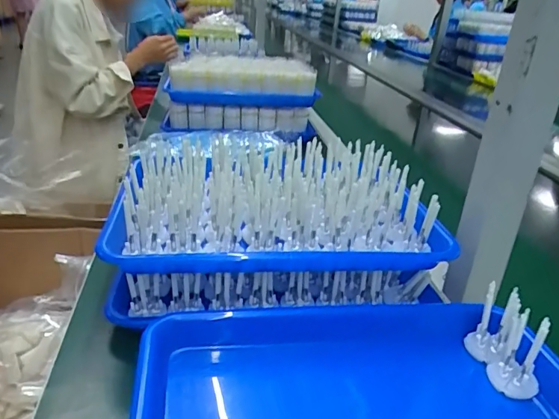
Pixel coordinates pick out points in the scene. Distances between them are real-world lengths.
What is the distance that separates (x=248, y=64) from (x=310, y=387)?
2.459 feet

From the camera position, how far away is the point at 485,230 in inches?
18.64

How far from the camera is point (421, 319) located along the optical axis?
0.42 meters

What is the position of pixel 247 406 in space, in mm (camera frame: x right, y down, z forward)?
(-28, 176, 414)

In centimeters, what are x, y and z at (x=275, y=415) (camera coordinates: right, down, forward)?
(-0.4, 18.6, 41.9)

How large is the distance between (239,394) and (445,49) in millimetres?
2046

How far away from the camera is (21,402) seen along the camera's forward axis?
1.957 ft

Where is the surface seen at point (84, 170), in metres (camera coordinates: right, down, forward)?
(-0.437, -0.088, 1.040)

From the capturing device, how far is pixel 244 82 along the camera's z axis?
985mm

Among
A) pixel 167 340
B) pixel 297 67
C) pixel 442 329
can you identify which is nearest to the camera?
pixel 167 340

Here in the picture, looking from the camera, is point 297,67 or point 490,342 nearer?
point 490,342

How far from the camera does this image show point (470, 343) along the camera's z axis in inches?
16.27

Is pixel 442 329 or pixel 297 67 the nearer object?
pixel 442 329

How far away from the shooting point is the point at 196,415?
33.2cm

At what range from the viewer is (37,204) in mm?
1046

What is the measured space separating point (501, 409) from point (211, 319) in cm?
26.2

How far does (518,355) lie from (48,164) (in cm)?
94.9

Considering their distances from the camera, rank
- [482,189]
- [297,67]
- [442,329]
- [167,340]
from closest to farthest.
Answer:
1. [167,340]
2. [442,329]
3. [482,189]
4. [297,67]

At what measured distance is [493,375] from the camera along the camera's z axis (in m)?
0.38

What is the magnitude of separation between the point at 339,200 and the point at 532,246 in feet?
2.39

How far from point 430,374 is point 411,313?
5.7 centimetres

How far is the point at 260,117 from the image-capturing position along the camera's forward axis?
944mm

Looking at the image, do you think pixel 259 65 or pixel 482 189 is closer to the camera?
pixel 482 189
